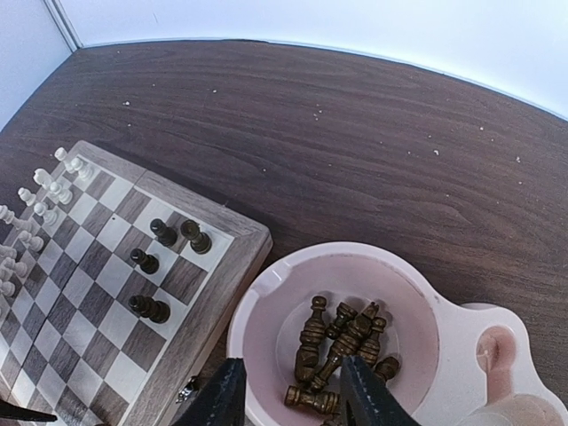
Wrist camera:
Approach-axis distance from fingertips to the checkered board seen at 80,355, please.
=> 6.0cm
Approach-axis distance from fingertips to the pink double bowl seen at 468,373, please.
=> 2.9cm
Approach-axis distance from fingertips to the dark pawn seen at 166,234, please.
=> 13.3cm
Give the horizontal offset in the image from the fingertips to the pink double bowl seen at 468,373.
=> 10.9cm right
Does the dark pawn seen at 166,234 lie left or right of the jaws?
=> left
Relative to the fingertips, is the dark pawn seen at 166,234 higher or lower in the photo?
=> higher
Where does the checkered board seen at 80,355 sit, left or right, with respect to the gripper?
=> left
